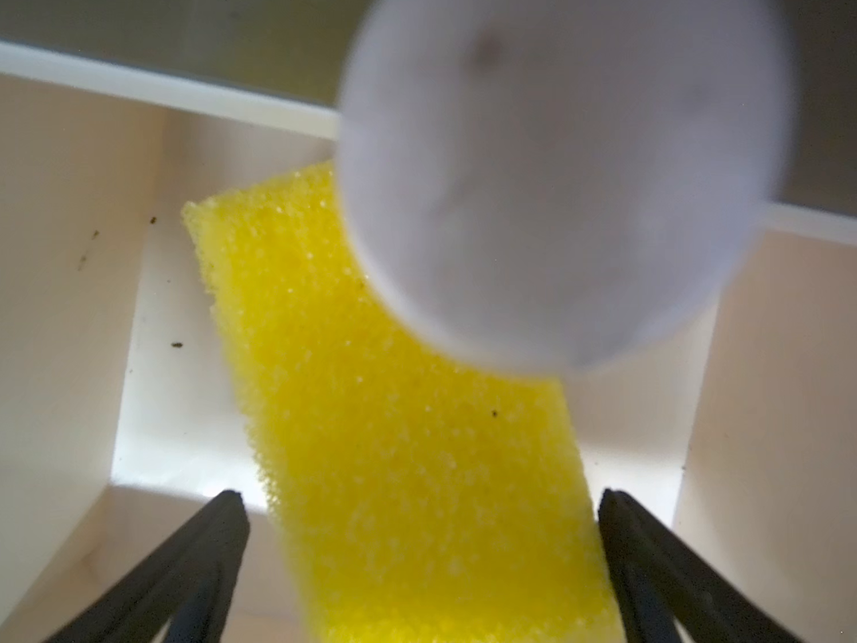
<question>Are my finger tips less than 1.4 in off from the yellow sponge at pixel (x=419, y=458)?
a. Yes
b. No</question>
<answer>a</answer>
